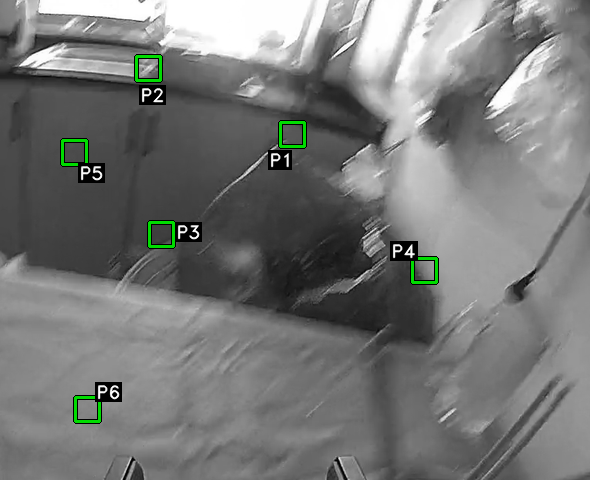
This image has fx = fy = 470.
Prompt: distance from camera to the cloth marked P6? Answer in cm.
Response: It's roughly 38 cm from the lens.

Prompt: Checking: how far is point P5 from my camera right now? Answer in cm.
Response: Approximately 134 cm.

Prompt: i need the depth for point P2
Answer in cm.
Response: Depth: 143 cm.

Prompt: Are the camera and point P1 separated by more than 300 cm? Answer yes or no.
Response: no

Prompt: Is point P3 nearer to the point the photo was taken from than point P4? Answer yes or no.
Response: no

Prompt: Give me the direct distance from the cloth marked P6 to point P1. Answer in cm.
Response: About 117 cm, straight-line.

